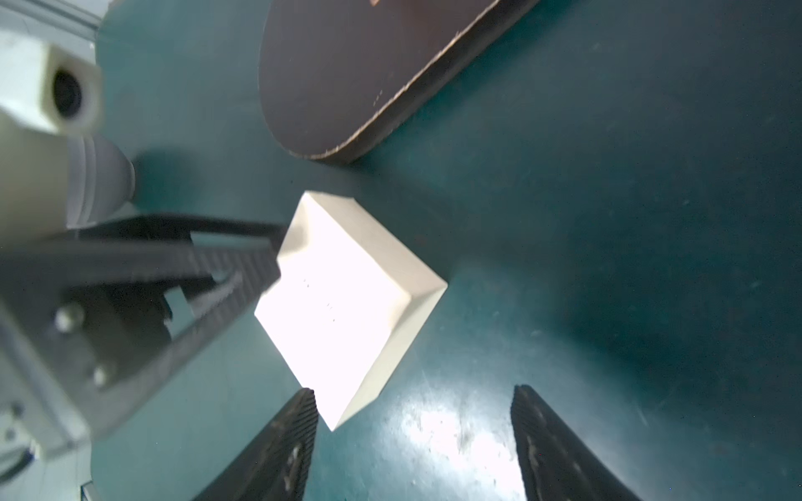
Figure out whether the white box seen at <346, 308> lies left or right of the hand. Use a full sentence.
The side of the gripper that the white box seen at <346, 308> is on is the left.
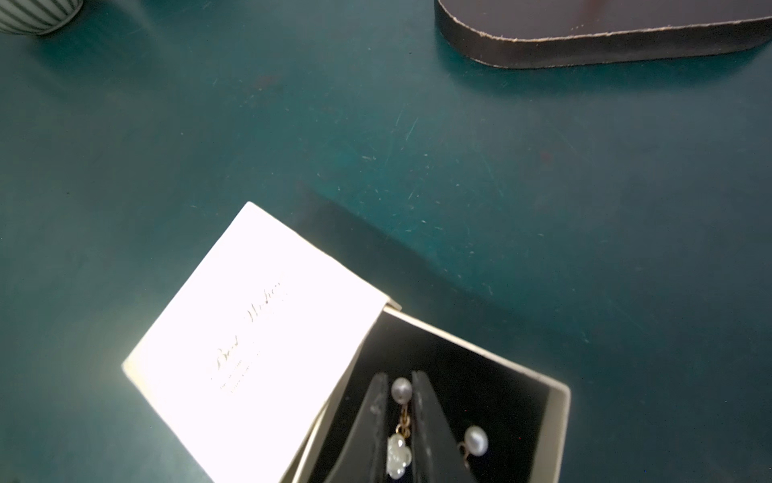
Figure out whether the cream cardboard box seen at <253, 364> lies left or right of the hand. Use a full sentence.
The side of the gripper that the cream cardboard box seen at <253, 364> is on is the left.
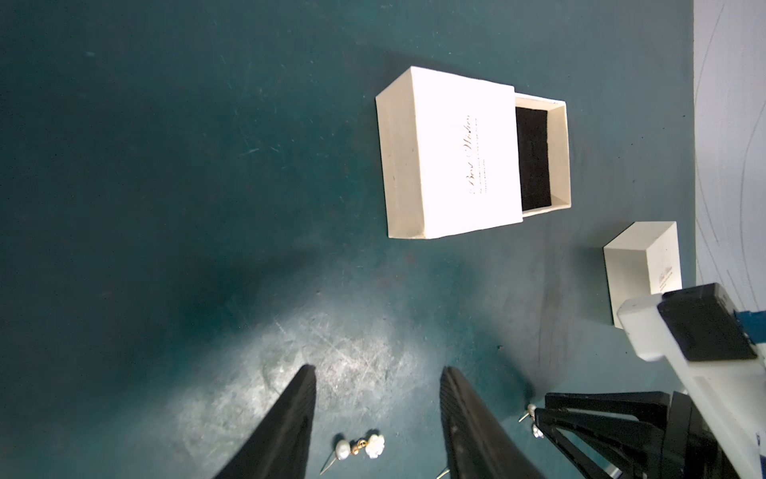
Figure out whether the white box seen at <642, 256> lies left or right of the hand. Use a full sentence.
The side of the gripper that the white box seen at <642, 256> is on is the right.
